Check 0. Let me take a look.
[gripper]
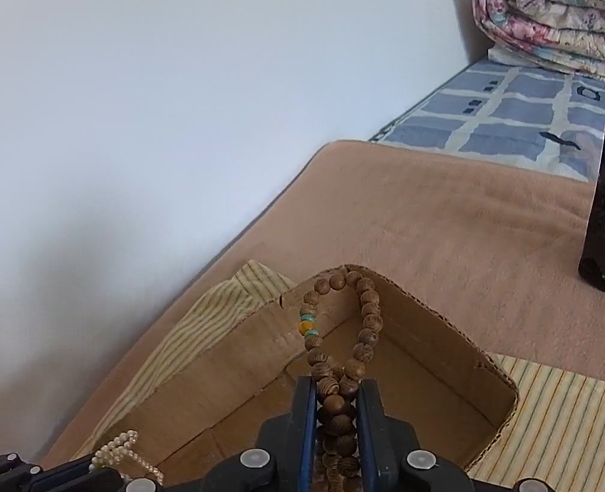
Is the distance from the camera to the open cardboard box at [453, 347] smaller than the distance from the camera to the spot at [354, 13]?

yes

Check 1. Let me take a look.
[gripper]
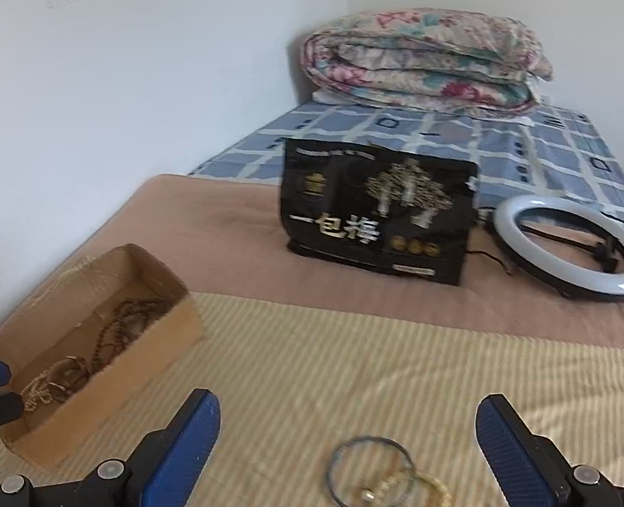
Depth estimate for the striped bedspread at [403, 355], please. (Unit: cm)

35.2 centimeters

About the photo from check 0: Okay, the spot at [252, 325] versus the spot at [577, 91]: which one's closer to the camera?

the spot at [252, 325]

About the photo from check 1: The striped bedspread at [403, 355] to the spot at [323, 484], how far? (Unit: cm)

14.9 centimeters

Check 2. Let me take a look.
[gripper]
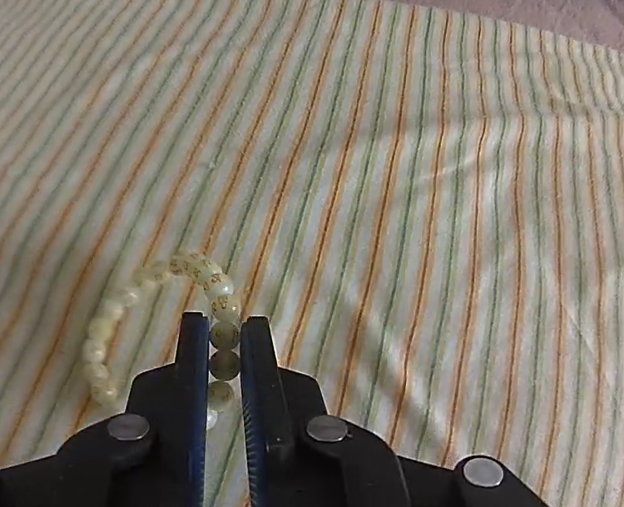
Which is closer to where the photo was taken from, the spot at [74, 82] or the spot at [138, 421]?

the spot at [138, 421]

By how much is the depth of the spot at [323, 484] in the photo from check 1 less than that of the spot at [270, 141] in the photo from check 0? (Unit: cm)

23.2 centimeters

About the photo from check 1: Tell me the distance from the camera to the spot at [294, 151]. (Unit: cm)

45.5 centimeters

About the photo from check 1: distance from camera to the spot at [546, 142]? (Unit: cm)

86.9 centimeters

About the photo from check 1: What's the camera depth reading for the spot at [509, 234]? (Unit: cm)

45.0 centimeters

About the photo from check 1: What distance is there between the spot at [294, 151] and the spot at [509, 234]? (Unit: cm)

29.6 centimeters

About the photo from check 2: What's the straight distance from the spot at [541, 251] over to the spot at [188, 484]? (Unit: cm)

15.6 centimeters

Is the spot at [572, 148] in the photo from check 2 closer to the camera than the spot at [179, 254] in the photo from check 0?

yes

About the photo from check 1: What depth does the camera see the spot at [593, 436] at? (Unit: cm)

24.1 centimeters

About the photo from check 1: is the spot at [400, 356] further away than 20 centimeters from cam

yes

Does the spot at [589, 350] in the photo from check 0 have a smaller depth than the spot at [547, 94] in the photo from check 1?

yes

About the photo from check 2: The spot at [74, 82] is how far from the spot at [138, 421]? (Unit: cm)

18.6 centimeters

